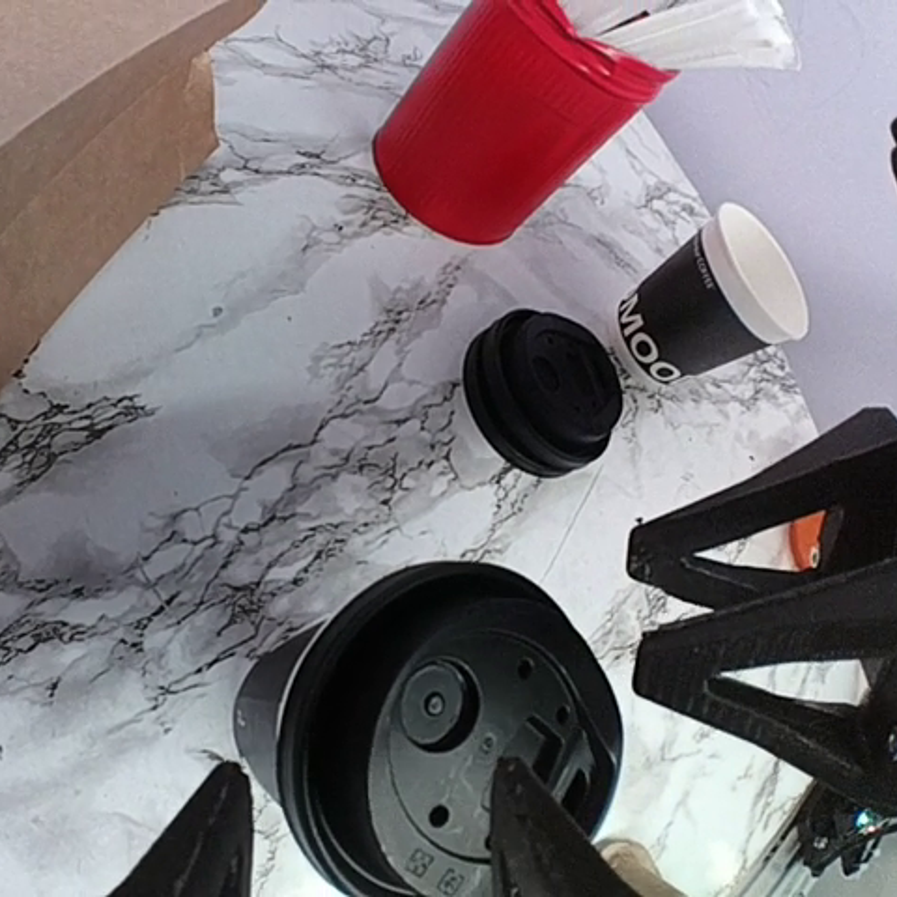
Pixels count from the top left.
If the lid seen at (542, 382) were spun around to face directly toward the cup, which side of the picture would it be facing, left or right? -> Right
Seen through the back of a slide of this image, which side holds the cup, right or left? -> Left
